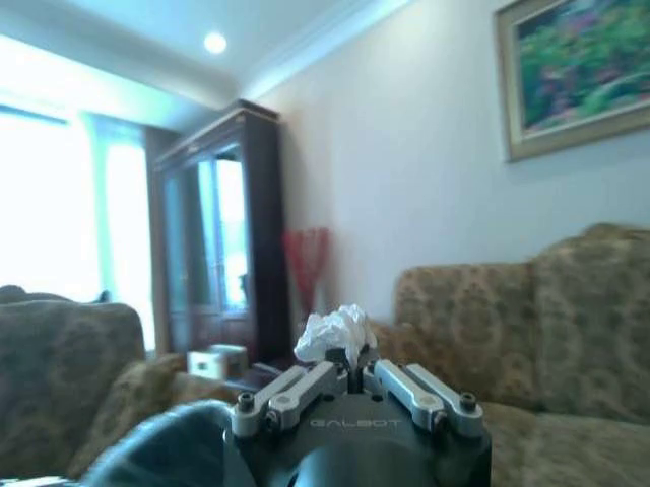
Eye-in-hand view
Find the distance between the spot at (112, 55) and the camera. 2.77 m
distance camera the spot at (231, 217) 2.93 m
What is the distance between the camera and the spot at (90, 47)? 2.66 m
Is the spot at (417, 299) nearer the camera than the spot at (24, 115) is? yes
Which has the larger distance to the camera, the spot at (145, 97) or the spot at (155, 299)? the spot at (155, 299)
